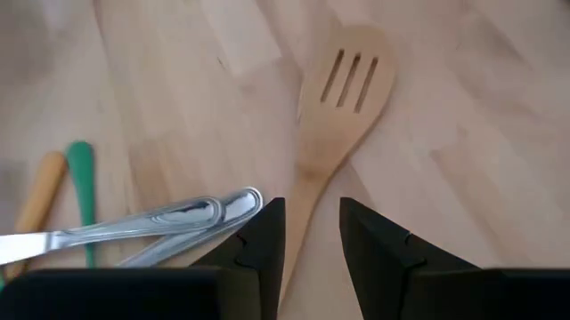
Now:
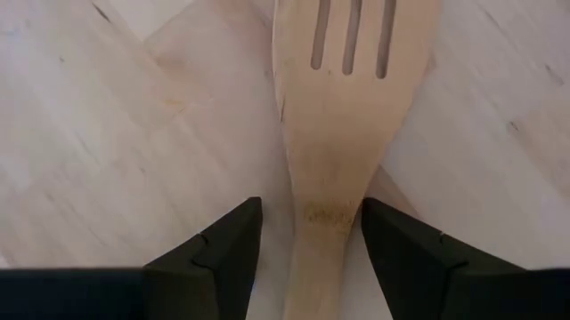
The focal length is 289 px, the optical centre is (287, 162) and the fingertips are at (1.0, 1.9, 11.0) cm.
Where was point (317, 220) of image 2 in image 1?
[307, 175]
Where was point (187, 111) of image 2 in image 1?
[248, 114]
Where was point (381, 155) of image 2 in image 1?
[348, 150]
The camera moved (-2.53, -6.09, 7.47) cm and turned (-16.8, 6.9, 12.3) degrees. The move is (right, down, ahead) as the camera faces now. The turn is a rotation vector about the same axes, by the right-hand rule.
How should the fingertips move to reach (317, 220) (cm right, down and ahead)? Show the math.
Match in image 1: (307, 175)
Lens distortion: small
With the camera's turn undone = (307, 175) rotated by (16.8, -6.9, -12.3) degrees = (265, 88)
Disparity in y = 88 - 220 = -132 px
Pixels from centre = 88 - 162 = -74 px
Depth = (focal length * move down - pixels from centre * move ahead) / disparity = (289 * (-6.09) - (-74) * 7.47) / (-132) = (-1760.01 - (-552.78)) / (-132) = -1207.23 / (-132) = 9.1 cm
Right of the camera = (x - centre x) * depth / focal length = (317 - 287) * 9.1 / 289 = 0.9 cm
Down from the camera = (y - centre y) * depth / focal length = (220 - 162) * 9.1 / 289 = 1.8 cm
From the fingertips = (right, down, depth) - fingertips = (0.9, 1.8, 9.1) - (1.0, 1.9, 11.0) = (-0.1, -0.1, -1.9) cm
Between the fingers? yes
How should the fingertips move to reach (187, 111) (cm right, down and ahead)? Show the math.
Match in image 1: (248, 114)
Lens distortion: small
With the camera's turn undone = (248, 114) rotated by (16.8, -6.9, -12.3) degrees = (186, 33)
Disparity in y = 33 - 111 = -78 px
Pixels from centre = 33 - 162 = -129 px
Depth = (focal length * move down - pixels from centre * move ahead) / disparity = (289 * (-6.09) - (-129) * 7.47) / (-78) = (-1760.01 - (-963.63)) / (-78) = -796.38 / (-78) = 10.2 cm
Right of the camera = (x - centre x) * depth / focal length = (187 - 287) * 10.2 / 289 = -3.5 cm
Down from the camera = (y - centre y) * depth / focal length = (111 - 162) * 10.2 / 289 = -1.8 cm
From the fingertips = (right, down, depth) - fingertips = (-3.5, -1.8, 10.2) - (1.0, 1.9, 11.0) = (-4.5, -3.7, -0.8) cm
Between the fingers? no
